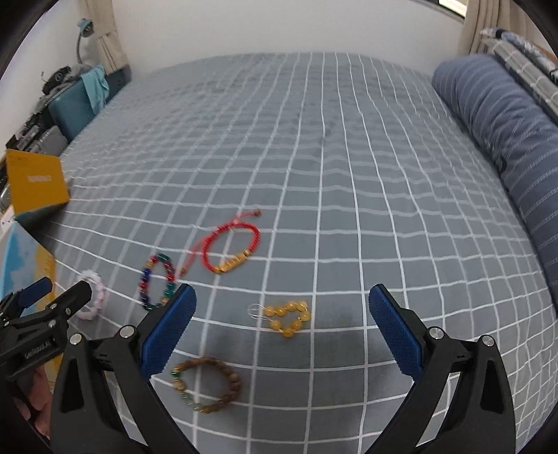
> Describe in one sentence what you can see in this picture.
Several beaded bracelets and a red cord with beads lie spread out on a grey checked sheet, with pillows or cushions at the right and some boxes at the left.
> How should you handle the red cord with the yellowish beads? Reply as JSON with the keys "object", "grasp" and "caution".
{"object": "red cord with yellowish beads", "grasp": "pinch the cord or beads gently from above and lift slowly", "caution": "avoid pinching up the sheet underneath or tugging hard on the cord"}
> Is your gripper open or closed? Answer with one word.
Open
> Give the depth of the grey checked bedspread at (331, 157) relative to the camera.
About 33.6 cm
